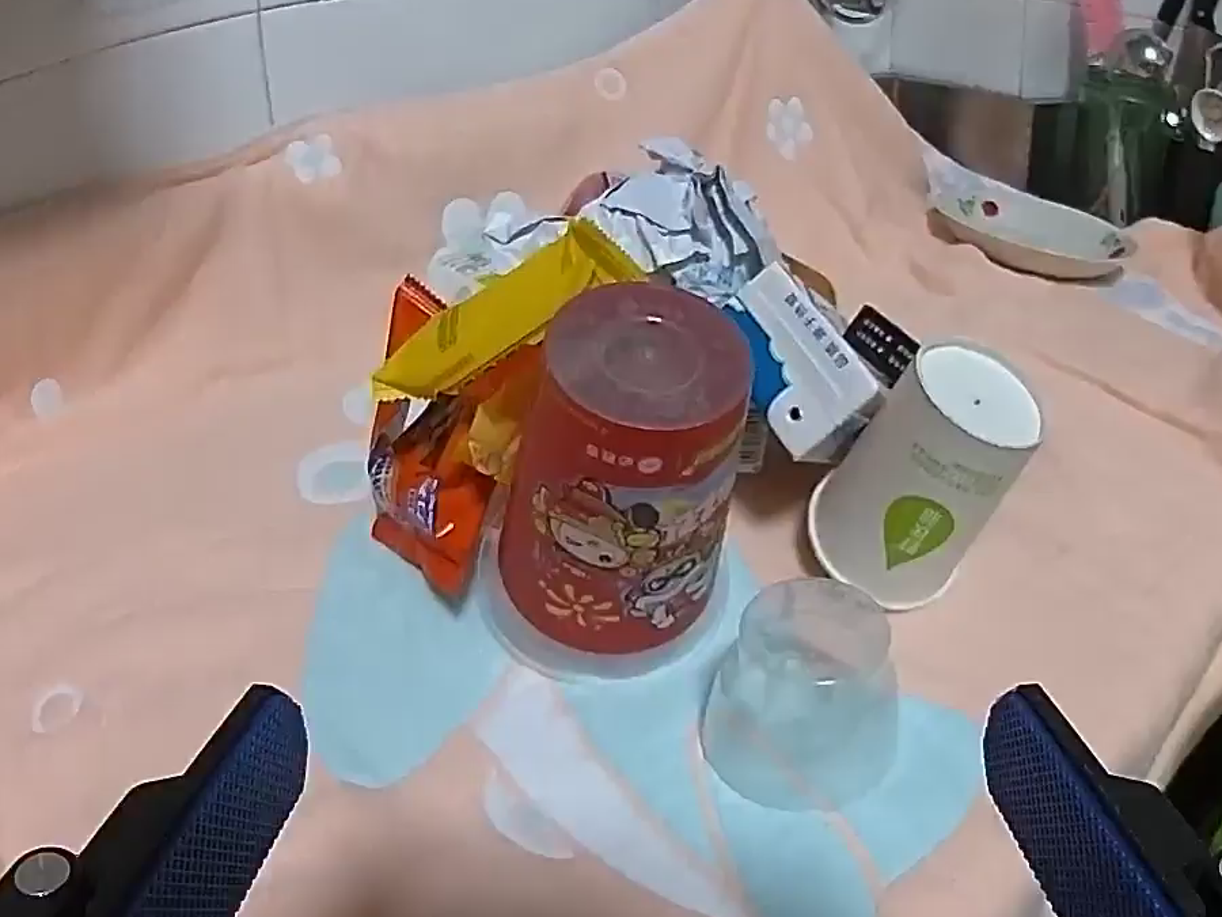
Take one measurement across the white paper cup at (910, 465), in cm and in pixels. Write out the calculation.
Physical size: about 5.4 cm
Opposite edges: (863, 430), (987, 521)
Size in pixels = sqrt((987 - 863)^2 + (521 - 430)^2) = 154 px
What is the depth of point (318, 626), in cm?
30.0
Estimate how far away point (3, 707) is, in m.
0.25
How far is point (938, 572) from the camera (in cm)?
29.4
